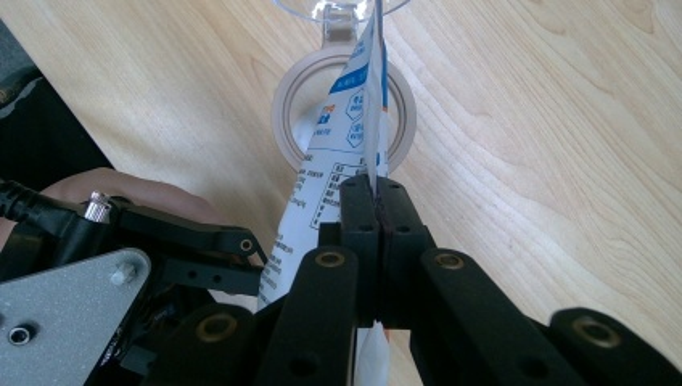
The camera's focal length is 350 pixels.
Out of pixel column 124, row 184 and pixel column 496, row 168, the one further from the camera is pixel column 496, row 168.
Out of pixel column 645, row 111 and pixel column 143, row 185, the one further from the camera is pixel column 645, row 111.
In this image, the depth of pixel column 264, row 161 is roughly 0.279 meters.
The camera depth at pixel column 234, row 106 is 0.279 meters.
Pixel column 576, row 23 is at a depth of 0.292 meters.
Taking depth into account, pixel column 234, row 106 and pixel column 496, row 168 are 0.218 meters apart.
A string stretched from pixel column 143, row 185 to pixel column 576, row 23 would measure 0.350 meters.
